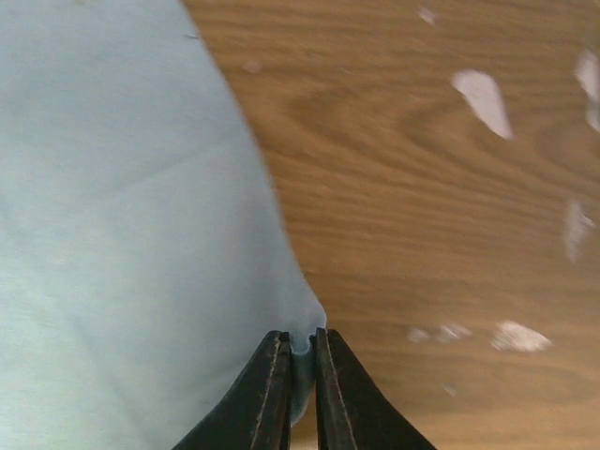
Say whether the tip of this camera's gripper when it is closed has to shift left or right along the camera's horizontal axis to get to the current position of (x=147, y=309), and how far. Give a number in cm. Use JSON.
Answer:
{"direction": "left", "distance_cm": 4.0}

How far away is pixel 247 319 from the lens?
97mm

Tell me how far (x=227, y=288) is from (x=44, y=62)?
0.230 feet

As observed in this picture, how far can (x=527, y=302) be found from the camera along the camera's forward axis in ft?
0.356

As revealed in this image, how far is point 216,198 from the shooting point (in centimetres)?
9.4

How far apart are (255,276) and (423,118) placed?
0.205 feet

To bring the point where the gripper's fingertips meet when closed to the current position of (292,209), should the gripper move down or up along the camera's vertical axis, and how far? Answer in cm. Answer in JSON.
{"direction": "up", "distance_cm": 3.7}

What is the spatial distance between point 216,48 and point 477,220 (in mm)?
85

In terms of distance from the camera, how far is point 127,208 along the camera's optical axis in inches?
3.60

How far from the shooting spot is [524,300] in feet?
0.356

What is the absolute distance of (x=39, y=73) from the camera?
8.7 centimetres

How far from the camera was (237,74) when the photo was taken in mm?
93

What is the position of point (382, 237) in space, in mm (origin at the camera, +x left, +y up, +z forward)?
(-22, -3, 101)

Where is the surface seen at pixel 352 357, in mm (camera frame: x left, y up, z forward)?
(-11, -27, 76)

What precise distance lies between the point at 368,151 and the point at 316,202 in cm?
2.0

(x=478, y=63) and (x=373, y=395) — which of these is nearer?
(x=373, y=395)

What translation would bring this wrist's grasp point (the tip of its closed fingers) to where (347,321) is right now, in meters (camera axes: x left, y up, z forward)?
(-0.012, 0.007, 0.006)

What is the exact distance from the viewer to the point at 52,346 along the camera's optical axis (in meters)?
0.091

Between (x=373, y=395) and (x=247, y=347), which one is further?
(x=247, y=347)

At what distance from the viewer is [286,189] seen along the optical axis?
0.097 m

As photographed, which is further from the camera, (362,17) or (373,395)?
(362,17)

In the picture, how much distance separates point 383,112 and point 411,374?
0.243ft

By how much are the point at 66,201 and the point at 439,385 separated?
11.3 centimetres

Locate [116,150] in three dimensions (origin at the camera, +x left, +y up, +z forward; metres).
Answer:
(0.046, 0.019, 0.090)

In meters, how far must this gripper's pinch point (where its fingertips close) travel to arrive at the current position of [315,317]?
0.010
